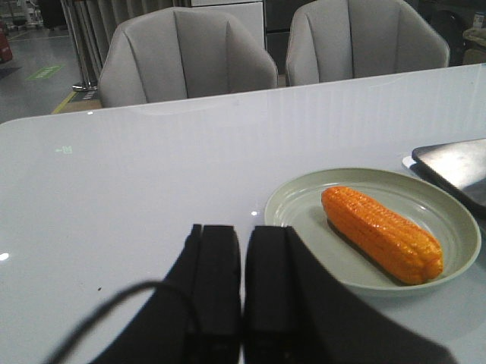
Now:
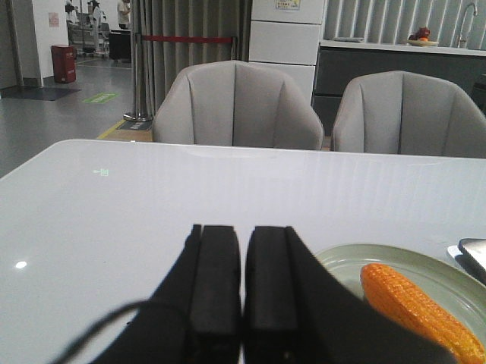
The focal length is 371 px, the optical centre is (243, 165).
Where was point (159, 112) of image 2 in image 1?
[102, 75]
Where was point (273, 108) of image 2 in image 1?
[222, 52]
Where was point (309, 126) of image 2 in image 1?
[261, 65]
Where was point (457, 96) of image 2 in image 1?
[402, 11]
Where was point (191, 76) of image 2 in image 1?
[129, 31]
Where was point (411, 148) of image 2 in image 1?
[364, 70]
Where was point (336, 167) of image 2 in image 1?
[292, 101]
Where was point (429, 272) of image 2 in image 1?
[386, 185]
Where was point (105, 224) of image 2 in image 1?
[63, 199]
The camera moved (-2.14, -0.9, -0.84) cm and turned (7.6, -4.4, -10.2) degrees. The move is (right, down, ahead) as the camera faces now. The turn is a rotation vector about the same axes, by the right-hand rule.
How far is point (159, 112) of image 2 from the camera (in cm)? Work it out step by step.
Match in image 1: (102, 75)
Lens distortion: small
With the camera's turn undone = (102, 75) rotated by (-7.6, 4.4, 10.2) degrees = (150, 107)
Shift in x = 150 - 159 = -9 px, too small to triangulate
Depth: about 103.6 cm
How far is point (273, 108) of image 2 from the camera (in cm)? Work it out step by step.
Match in image 1: (222, 52)
Lens distortion: small
With the camera's turn undone = (222, 52) rotated by (-7.6, 4.4, 10.2) degrees = (266, 104)
Shift in x = 266 - 273 = -7 px, too small to triangulate
Depth: about 113.0 cm
